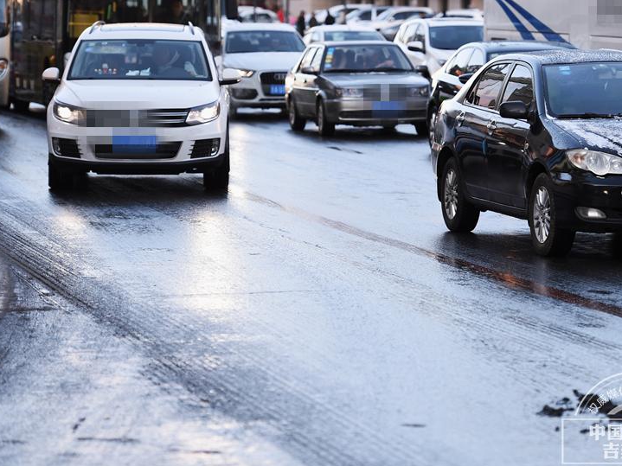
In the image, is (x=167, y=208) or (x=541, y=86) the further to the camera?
(x=167, y=208)

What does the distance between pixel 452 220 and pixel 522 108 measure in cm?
167

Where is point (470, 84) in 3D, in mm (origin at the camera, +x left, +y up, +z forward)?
(-1349, 1262, 13683)

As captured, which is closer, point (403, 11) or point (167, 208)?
point (167, 208)

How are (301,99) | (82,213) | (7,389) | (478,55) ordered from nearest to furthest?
(7,389) → (82,213) → (478,55) → (301,99)

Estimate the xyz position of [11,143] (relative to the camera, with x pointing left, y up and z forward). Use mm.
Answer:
(4264, 1269, 23096)

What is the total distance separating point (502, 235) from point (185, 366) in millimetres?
5910

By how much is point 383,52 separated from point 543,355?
1859 centimetres

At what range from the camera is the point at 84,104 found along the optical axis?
1622cm

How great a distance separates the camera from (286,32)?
105ft

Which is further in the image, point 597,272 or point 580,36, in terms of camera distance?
point 580,36

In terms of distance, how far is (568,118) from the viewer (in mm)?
11765

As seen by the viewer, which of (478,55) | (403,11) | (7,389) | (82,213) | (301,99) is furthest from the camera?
(403,11)

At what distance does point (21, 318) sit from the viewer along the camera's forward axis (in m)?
9.18

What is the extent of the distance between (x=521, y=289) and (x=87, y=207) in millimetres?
6154

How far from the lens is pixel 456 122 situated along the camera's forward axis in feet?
44.2

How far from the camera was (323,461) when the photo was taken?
19.4 ft

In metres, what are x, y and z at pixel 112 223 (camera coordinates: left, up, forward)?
(1.70, 0.08, 13.93)

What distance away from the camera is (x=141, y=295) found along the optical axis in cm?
996

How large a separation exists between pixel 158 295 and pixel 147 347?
1.74 m

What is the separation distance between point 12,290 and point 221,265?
1612 mm

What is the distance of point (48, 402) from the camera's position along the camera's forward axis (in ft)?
22.9

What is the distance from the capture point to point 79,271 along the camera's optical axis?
10979 mm
